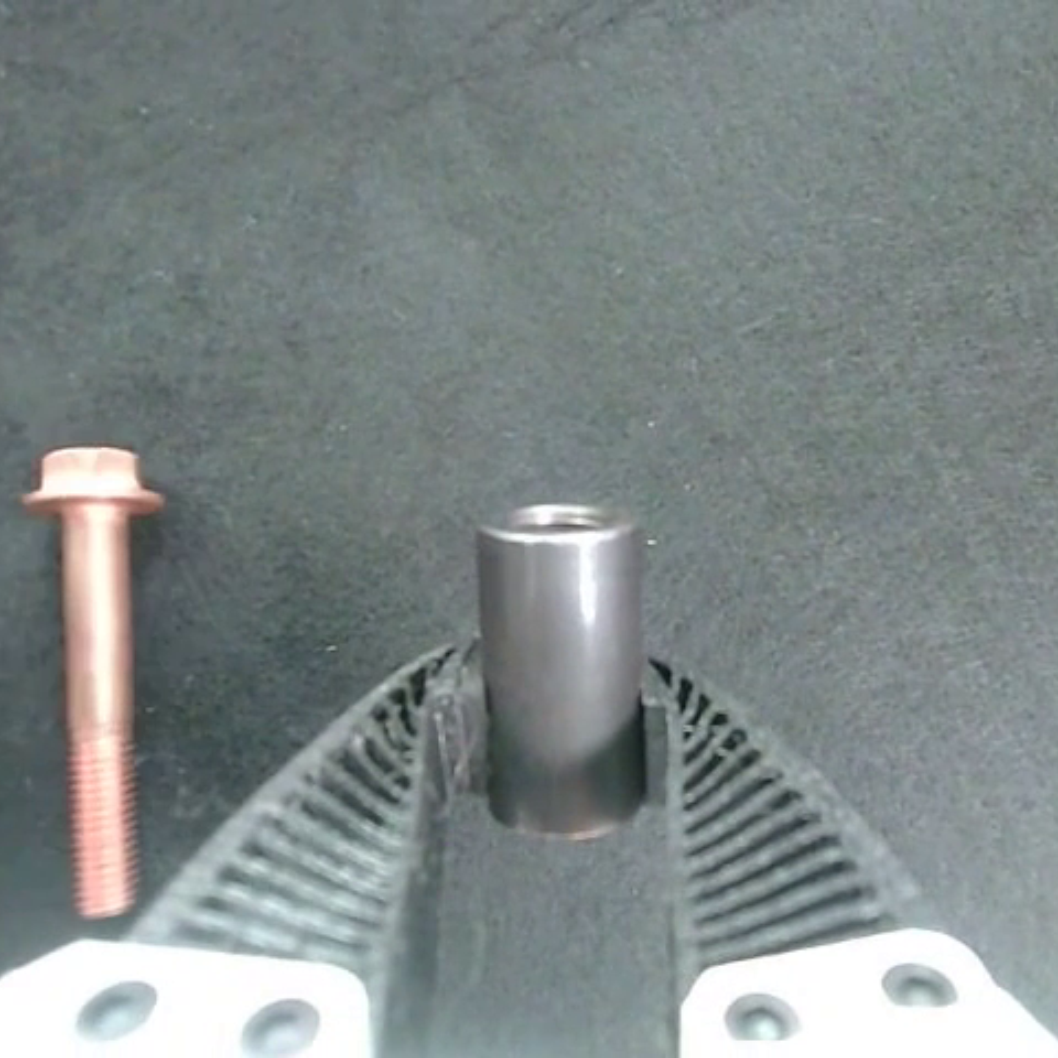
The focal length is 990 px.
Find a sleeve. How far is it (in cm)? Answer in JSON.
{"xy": [563, 607], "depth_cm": 11.5}
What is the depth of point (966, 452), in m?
0.19
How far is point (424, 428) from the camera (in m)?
0.18
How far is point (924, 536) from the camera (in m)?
0.19
